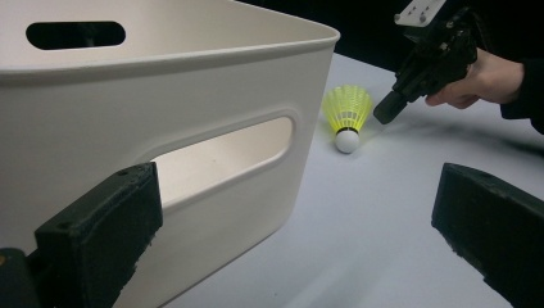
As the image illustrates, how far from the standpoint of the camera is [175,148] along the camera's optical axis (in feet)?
0.371

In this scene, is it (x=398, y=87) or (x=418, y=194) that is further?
(x=398, y=87)

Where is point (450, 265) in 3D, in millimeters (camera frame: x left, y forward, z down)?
(-138, 213, 86)

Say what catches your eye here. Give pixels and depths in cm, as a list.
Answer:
- bin (127, 128): 9.5 cm
- shuttlecock (347, 112): 33.6 cm

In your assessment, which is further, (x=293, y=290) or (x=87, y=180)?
(x=293, y=290)

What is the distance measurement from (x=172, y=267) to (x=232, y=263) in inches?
2.16

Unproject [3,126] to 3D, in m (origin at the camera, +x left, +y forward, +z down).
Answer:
(0.071, 0.073, -0.007)

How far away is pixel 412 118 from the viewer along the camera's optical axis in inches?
16.90

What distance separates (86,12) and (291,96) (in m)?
0.251

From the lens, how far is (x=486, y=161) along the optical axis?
0.347m

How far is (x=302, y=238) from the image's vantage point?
22.2 centimetres

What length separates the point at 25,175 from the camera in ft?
0.268

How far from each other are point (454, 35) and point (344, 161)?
0.189m

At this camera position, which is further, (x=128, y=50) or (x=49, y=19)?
(x=128, y=50)

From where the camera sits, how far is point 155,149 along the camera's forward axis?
0.106 meters

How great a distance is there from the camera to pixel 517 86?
340mm

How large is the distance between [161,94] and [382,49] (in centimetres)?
69.6

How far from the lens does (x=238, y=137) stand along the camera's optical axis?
280mm
